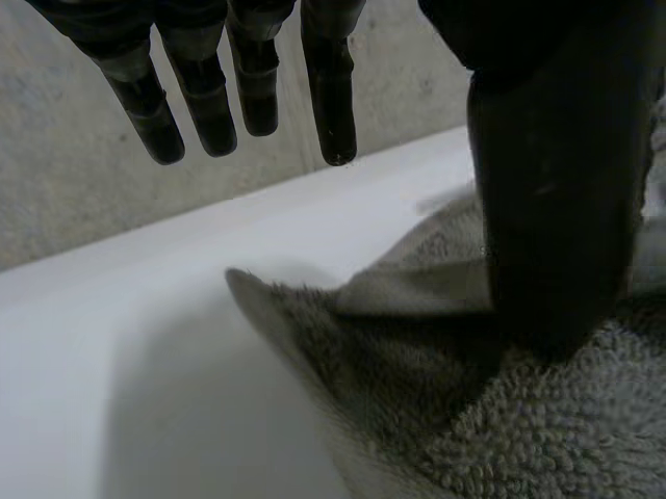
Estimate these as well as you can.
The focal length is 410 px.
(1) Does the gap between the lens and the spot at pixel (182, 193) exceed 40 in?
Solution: Nope.
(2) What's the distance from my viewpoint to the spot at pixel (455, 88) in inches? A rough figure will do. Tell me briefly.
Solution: Somewhere near 25 in.
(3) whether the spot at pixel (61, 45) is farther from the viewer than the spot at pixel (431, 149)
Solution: Nope.
